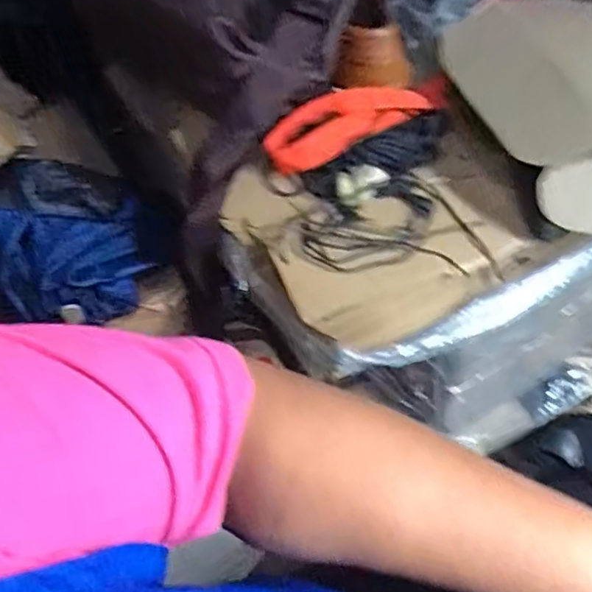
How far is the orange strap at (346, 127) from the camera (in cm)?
49.6
